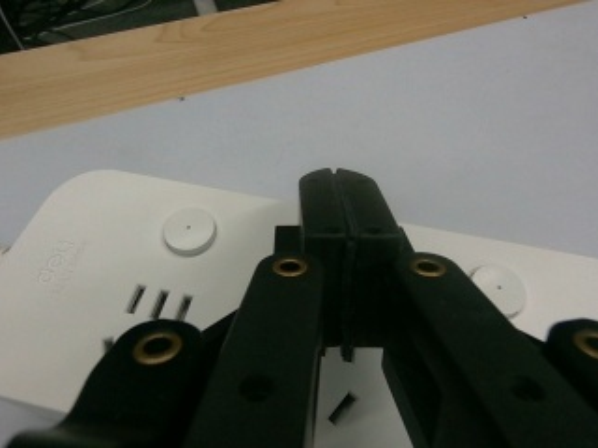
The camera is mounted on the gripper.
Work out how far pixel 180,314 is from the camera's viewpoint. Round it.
10 cm.

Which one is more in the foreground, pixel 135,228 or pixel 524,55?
Pixel 135,228.

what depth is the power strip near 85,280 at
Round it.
10 cm.

